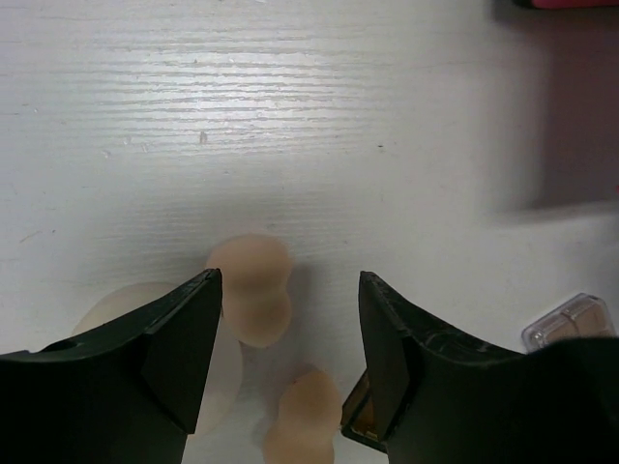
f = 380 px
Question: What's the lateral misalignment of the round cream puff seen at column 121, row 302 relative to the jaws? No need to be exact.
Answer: 8cm left

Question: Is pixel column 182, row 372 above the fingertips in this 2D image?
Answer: no

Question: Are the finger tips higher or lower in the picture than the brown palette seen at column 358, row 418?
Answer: higher

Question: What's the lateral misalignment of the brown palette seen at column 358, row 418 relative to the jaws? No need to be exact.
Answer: 4cm right

